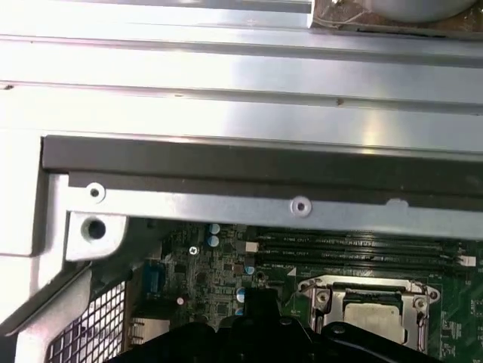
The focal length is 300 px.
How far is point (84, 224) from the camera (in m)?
0.07
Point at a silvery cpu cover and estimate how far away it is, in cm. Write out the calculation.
Position in the image: (361, 287)
Endpoints: (297, 293), (428, 318)
Apparent span = √((428 − 297)² + (318 − 293)²) = 133 px
True span ≈ 9.4 cm
Distance = focal length × true span / apparent span = 300 × 9.4 / 133 = 21.2 cm
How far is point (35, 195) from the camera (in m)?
0.07
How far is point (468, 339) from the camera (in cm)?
21.4
